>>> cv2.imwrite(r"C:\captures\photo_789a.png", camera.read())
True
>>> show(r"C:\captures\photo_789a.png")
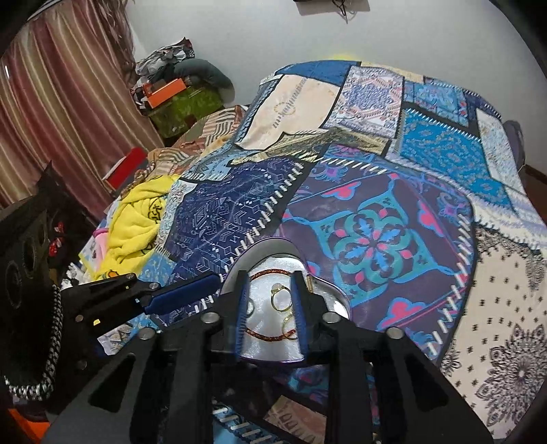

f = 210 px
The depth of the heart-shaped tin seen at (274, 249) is 17.3 cm.
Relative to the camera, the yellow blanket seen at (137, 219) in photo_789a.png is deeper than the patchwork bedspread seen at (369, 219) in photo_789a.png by 24.7 cm.
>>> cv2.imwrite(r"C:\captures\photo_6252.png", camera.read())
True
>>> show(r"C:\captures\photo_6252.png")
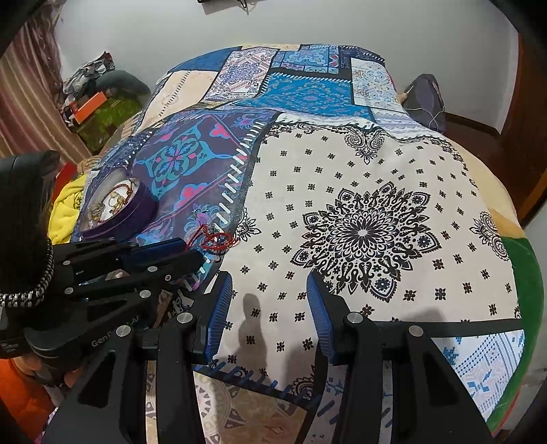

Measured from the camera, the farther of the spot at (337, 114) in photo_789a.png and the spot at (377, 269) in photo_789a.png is the spot at (337, 114) in photo_789a.png.
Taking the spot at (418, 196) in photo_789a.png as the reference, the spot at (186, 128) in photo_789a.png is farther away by 119.1 cm.
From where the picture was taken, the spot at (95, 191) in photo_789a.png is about 125.9 cm away.
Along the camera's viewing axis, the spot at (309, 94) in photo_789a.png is 46.7 cm out.
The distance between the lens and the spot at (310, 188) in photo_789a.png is 21.9 cm.
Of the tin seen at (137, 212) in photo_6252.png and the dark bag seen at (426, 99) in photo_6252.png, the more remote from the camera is the dark bag.
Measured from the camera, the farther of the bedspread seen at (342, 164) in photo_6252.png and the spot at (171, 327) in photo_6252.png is the bedspread seen at (342, 164) in photo_6252.png.
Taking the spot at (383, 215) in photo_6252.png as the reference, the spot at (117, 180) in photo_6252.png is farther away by 8.7 cm.
